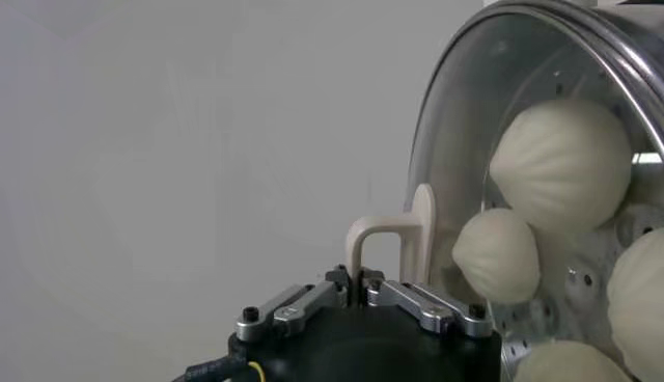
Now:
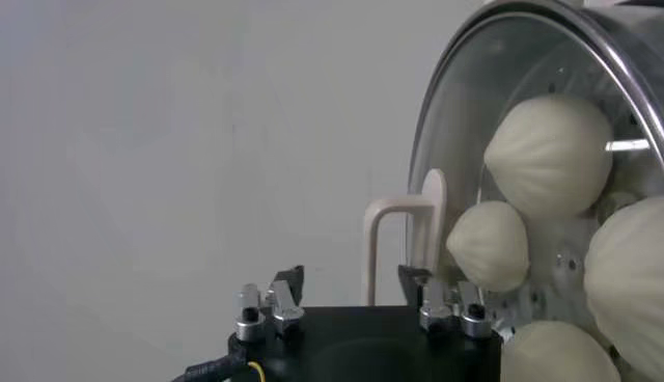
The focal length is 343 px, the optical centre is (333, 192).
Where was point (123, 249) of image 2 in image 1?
[118, 264]
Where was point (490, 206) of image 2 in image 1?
[496, 217]
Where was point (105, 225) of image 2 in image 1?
[98, 240]
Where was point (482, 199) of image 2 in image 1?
[487, 209]
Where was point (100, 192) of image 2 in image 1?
[92, 206]
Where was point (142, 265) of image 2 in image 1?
[138, 279]
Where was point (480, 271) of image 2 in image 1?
[487, 283]
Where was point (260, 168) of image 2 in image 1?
[256, 176]
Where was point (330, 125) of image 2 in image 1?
[326, 129]
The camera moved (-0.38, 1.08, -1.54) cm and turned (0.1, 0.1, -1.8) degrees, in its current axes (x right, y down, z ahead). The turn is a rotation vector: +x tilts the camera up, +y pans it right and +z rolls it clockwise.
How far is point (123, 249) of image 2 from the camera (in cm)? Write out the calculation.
Same point in image 1: (118, 264)
Lens distortion: small
Without the rotation = (118, 264) rotated by (-0.1, -0.1, 1.8) degrees = (115, 258)
Parallax in y = 258 − 249 = 9 px, too small to triangulate
Estimated depth ≈ 54.6 cm
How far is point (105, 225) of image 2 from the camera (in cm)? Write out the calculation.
Same point in image 1: (98, 240)
Lens distortion: small
Without the rotation = (98, 240) rotated by (-0.1, -0.1, 1.8) degrees = (96, 233)
Parallax in x = 96 − 105 = -9 px, too small to triangulate
Estimated depth ≈ 54.3 cm
